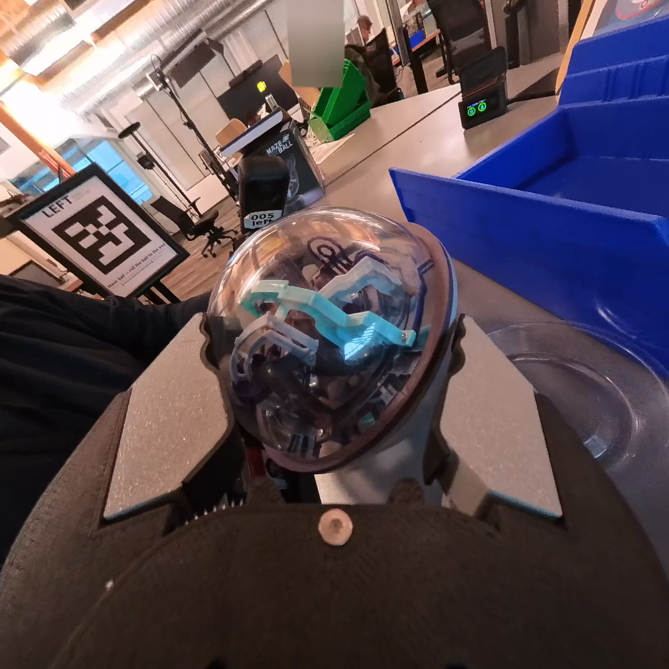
camera to the table @ (434, 145) distance pls
Answer in a sentence.
The photo places the table @ (434, 145) at a depth of 58.7 centimeters.
What's the depth to the dark box @ (300, 163)? Answer in a sentence.
The z-distance from the camera to the dark box @ (300, 163) is 67.5 centimeters.
From where this photo was taken, how far away is the framed sign @ (101, 235)? Answer in a sentence.
The camera sees the framed sign @ (101, 235) at a depth of 74.8 centimeters.
Is the distance from the camera to the office chair @ (202, 224) greater than the distance to the blue bin @ (543, 235)? Yes or no?
Yes
Compute the depth of the maze ball @ (325, 344) in camera coordinates. Answer in a sentence.
In this image, the depth of the maze ball @ (325, 344) is roughly 12.5 centimeters.
I want to know how far the dark sleeve @ (72, 344) is from the camera. Answer in a sentence.
The range from the camera to the dark sleeve @ (72, 344) is 33.6 centimeters.
What's the distance to the spot at (328, 480) from the camera position? Answer in a sentence.
Seen from the camera, the spot at (328, 480) lies at a depth of 20.8 centimeters.
